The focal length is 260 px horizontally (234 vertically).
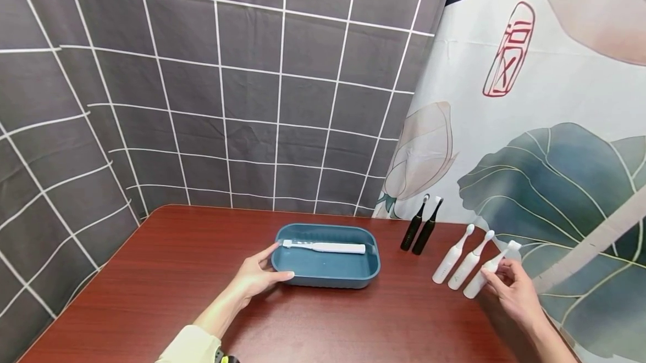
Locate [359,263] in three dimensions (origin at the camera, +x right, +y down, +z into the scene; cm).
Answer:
(9.0, 22.5, 64.0)

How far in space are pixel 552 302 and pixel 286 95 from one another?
79.1 centimetres

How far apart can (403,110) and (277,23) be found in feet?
1.098

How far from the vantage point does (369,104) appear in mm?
589

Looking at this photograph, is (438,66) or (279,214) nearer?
(438,66)

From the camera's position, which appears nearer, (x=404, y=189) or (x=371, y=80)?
(x=371, y=80)

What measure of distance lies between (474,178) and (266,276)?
2.013 ft

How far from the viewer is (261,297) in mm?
560

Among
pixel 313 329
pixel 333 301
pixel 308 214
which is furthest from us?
pixel 308 214

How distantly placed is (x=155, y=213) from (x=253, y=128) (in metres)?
0.389

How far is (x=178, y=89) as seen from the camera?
0.564 meters

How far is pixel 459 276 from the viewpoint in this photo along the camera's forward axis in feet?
1.907

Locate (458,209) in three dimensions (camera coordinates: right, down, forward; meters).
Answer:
(0.408, 0.095, 0.770)

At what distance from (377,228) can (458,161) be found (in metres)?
0.305

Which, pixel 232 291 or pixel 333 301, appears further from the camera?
pixel 333 301

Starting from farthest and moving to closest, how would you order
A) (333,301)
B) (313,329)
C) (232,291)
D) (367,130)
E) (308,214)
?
(308,214) → (367,130) → (333,301) → (313,329) → (232,291)

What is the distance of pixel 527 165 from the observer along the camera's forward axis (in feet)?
2.165

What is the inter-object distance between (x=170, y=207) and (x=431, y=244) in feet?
2.449

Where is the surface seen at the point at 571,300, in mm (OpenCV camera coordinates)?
(524, 279, 545)

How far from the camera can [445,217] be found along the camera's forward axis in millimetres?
786

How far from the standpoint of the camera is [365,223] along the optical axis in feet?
2.589

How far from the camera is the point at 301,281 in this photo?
0.575 metres

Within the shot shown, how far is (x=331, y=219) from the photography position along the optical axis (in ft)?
2.636
